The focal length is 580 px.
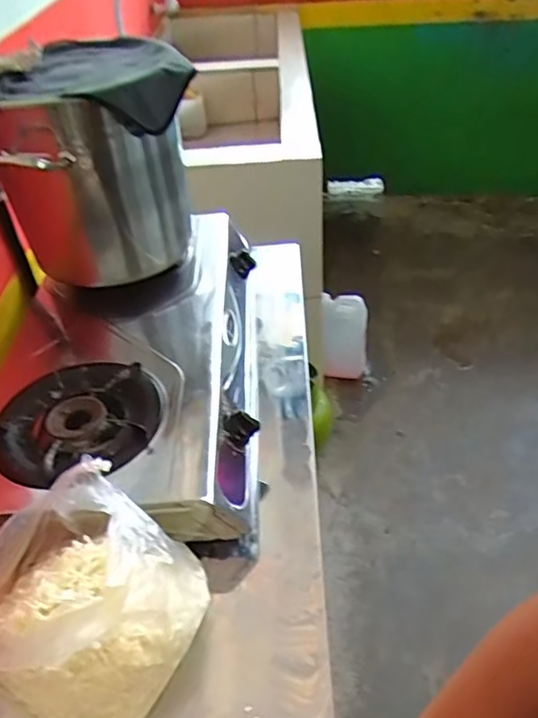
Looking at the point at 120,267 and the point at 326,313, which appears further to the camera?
the point at 326,313

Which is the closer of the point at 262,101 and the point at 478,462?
the point at 478,462

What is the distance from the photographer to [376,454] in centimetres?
172.8

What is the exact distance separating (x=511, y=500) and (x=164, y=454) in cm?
122.1

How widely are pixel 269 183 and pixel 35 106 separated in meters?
0.723

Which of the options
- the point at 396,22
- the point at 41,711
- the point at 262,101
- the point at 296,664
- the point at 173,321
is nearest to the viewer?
the point at 41,711

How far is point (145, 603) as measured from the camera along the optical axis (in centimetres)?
50.6

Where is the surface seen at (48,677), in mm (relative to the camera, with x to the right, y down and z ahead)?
(-202, 292, 508)

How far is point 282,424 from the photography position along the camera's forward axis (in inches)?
35.22

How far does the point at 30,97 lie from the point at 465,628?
1341 mm

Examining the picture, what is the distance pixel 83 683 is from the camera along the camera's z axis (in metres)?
0.517

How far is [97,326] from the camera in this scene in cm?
100.3

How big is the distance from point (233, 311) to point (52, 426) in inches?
13.58

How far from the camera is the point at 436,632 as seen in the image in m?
1.314

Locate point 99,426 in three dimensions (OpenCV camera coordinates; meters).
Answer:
(-0.221, 0.089, 0.751)

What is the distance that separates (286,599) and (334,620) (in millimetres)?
829

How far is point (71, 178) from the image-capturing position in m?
0.843

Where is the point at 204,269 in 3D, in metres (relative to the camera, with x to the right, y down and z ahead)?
(-0.115, -0.159, 1.060)

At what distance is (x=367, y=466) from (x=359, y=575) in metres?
0.337

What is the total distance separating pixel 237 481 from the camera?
0.710 metres

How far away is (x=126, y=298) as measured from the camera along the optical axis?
3.355ft

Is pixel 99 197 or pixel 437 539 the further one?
pixel 437 539

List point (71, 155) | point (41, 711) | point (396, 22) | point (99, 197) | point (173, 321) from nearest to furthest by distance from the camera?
point (41, 711) → point (71, 155) → point (99, 197) → point (173, 321) → point (396, 22)
